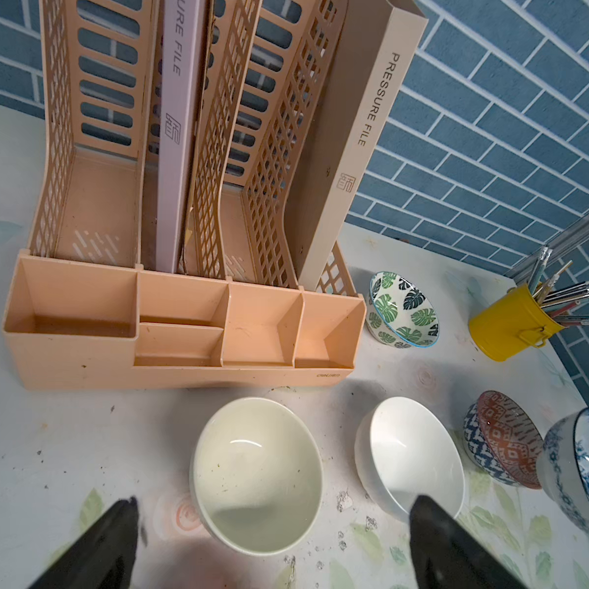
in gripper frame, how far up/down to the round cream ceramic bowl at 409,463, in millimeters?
Down: 221 millimeters
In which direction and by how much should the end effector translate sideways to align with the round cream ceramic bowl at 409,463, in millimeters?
Right: 149 millimeters
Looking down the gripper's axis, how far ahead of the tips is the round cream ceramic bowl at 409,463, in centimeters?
19.3 centimeters
